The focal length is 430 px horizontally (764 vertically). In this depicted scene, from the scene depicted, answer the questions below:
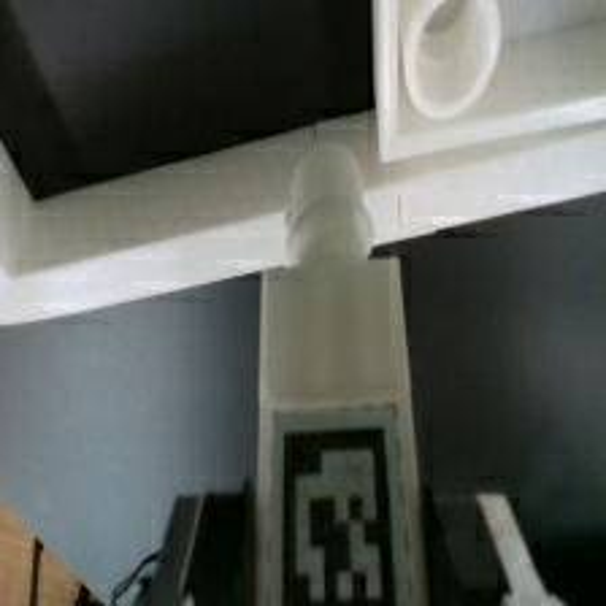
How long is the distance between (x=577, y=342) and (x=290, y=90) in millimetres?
218

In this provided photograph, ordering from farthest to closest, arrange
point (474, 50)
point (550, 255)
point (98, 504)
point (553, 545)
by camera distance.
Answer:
point (553, 545) → point (98, 504) → point (550, 255) → point (474, 50)

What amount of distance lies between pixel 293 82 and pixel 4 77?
0.424 ft

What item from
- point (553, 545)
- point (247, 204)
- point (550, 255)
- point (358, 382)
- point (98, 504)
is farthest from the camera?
point (553, 545)

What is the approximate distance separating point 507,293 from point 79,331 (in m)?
0.270

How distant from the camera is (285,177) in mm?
196

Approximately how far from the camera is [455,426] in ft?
1.100

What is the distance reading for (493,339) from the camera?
28.4cm

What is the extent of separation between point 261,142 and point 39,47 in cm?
9.7

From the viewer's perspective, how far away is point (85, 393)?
0.312m

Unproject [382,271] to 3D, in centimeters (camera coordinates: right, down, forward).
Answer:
(1.5, -0.3, 8.7)

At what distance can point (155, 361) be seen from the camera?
29.4 cm

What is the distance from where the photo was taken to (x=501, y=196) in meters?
0.185

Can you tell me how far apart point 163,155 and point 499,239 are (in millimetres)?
181

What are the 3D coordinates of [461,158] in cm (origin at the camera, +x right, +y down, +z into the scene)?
(6.4, -3.3, 17.9)

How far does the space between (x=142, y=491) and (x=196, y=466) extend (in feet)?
0.201

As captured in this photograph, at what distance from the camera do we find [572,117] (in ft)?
0.555

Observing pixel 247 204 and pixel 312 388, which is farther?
pixel 247 204

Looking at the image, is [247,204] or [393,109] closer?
[393,109]

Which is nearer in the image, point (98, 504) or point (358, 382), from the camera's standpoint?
point (358, 382)

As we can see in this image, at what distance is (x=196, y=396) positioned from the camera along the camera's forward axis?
1.035 ft

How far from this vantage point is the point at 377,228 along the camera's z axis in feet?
0.641

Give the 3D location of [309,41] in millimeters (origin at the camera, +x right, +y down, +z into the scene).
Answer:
(1, -62, 183)
